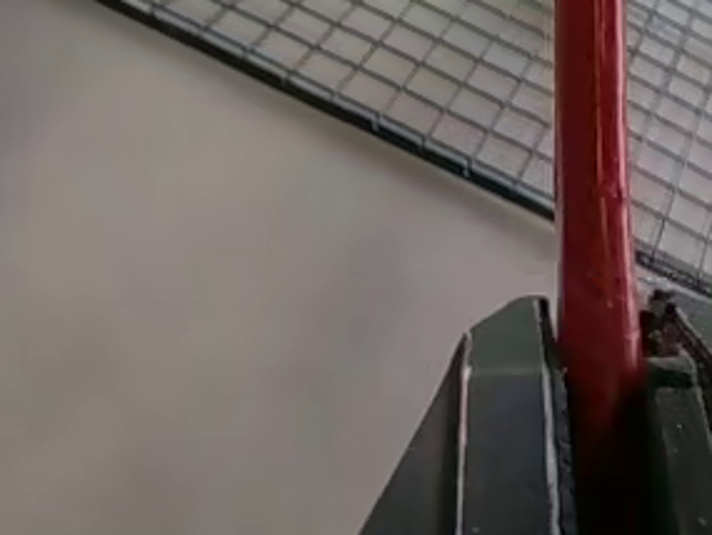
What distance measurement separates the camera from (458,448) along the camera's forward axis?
70 millimetres

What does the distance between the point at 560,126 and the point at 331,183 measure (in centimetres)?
14.1

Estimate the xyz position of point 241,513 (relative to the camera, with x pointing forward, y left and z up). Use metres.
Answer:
(0.177, 0.019, -0.043)

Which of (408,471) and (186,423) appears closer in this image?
(408,471)

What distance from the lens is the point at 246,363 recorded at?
7.72 inches

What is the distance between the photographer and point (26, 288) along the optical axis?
0.198m

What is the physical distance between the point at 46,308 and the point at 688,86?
0.189 m

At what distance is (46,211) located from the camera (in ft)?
0.686

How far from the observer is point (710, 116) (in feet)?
0.907

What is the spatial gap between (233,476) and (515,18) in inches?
6.46

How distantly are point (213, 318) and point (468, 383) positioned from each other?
129mm

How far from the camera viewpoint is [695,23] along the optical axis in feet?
0.998

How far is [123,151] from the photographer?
8.74 inches

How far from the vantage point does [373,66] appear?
0.841 ft

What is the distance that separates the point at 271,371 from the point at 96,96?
80 mm

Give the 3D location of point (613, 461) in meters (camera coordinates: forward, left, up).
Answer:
(0.074, -0.020, -0.015)

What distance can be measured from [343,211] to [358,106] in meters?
0.033

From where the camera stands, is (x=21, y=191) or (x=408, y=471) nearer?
(x=408, y=471)

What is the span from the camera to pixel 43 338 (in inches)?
7.56

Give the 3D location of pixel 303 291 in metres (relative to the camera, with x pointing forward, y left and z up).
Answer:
(0.209, 0.010, -0.005)
